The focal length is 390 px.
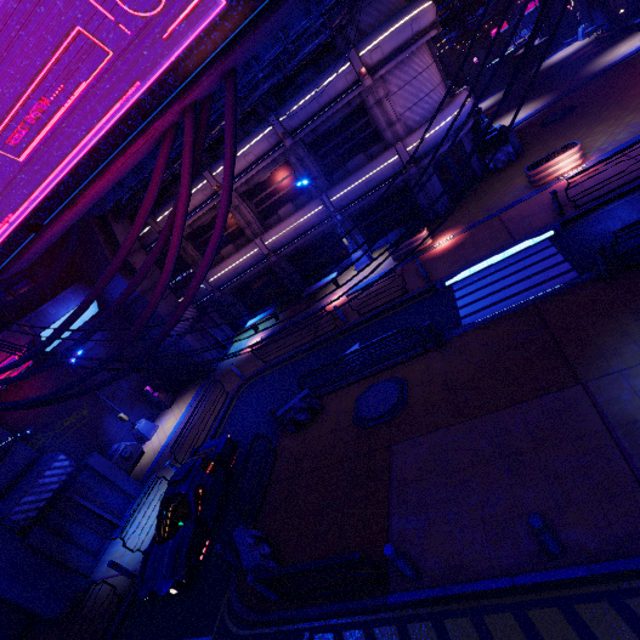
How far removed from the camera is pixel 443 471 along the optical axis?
8.92 metres

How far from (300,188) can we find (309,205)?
1.47m

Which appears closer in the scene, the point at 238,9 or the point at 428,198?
the point at 238,9

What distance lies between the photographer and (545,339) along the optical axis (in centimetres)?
1030

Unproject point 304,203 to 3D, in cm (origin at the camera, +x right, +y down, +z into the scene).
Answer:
(-88, -691, 2396)

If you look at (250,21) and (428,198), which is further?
(428,198)

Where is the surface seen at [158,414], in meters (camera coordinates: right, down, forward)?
(-10.26, 6.14, 24.97)

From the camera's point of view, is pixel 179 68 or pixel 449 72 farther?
pixel 449 72

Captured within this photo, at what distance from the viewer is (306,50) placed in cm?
1739

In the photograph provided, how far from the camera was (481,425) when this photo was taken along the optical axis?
933cm

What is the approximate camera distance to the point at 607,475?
6.75 m

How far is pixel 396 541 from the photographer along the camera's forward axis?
325 inches

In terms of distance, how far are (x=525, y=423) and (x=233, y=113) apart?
8532mm

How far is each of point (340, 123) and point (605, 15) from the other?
30934 millimetres

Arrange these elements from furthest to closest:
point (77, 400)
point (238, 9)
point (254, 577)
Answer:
point (77, 400), point (254, 577), point (238, 9)

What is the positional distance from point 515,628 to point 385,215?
21.1m

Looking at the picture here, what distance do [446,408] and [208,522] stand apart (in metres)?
8.27

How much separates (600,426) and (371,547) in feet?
18.2

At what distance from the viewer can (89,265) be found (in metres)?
23.4

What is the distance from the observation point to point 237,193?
2417cm

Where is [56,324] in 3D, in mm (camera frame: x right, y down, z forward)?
(-14028, 353, 21500)

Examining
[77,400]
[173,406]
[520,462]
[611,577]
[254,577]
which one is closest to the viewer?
[611,577]

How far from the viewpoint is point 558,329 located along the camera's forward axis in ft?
33.8
